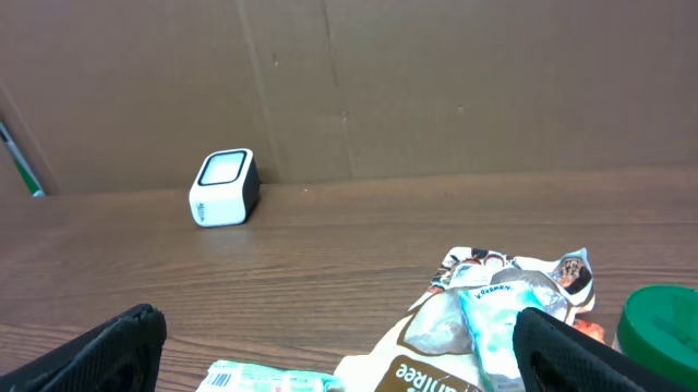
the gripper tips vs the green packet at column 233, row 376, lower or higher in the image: higher
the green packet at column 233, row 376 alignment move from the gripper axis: 9 centimeters left, 17 centimeters down
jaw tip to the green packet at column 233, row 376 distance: 23 centimeters
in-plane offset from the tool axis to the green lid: 17 centimeters right, 8 centimeters down
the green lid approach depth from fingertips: 8 centimeters
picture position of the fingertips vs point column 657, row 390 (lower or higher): higher
